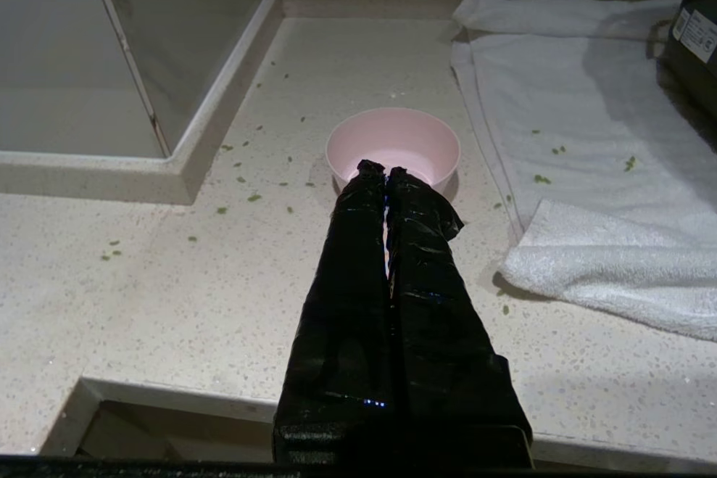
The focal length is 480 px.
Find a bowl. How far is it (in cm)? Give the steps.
Pixel: (393, 137)
Edges: (326, 147), (460, 155)
Size in the image = sqrt((460 - 326)**2 + (155 - 147)**2) = 134 px
Actual size ~ 11.9 cm
Distance from the camera = focal length * actual size / size in the image = 480 * 11.9 / 134 = 42.6 cm
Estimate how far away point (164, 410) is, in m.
0.340
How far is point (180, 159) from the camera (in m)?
0.421
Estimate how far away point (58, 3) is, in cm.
32.6
